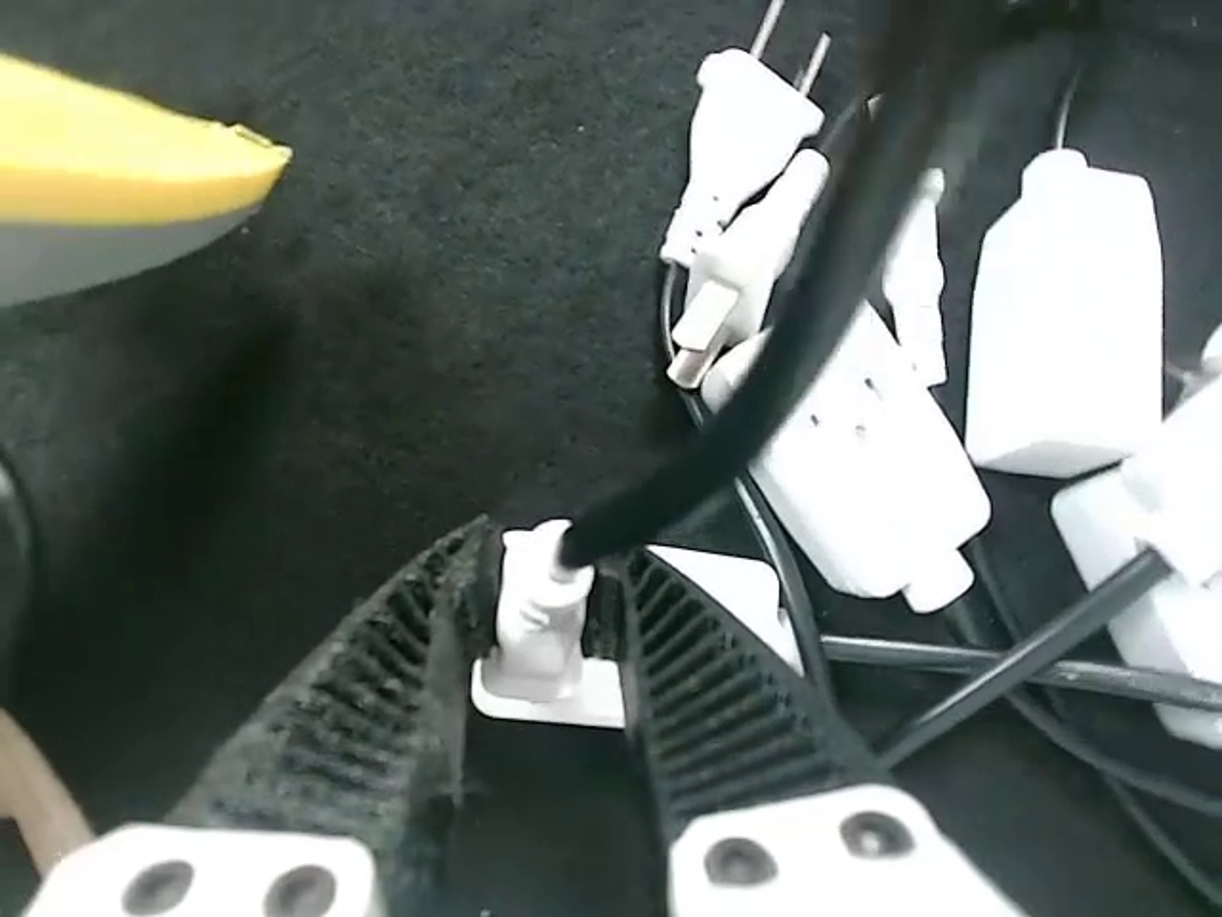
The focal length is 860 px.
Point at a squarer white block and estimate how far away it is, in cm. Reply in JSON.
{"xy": [1064, 316], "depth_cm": 13.9}
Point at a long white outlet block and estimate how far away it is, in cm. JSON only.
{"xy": [867, 459], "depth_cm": 14.1}
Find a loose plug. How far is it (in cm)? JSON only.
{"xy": [749, 111], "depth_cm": 15.9}
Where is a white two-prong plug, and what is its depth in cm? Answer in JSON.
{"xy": [541, 633], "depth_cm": 12.2}
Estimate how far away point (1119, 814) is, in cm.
15.2
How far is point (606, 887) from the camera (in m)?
0.146
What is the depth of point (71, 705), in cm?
14.7
